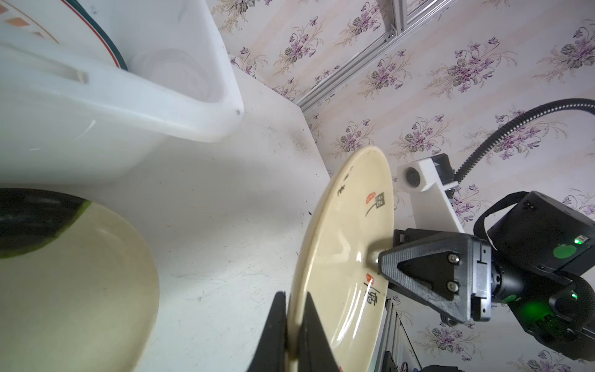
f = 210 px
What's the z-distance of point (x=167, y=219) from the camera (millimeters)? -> 223 millimeters.
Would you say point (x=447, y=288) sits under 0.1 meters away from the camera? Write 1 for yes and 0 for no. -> 0
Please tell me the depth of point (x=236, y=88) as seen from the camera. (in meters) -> 0.157 meters.
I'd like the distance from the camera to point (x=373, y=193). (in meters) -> 0.157 meters.
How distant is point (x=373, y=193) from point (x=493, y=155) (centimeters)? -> 67.0 centimeters.
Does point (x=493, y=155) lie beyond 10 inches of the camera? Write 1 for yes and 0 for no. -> 1
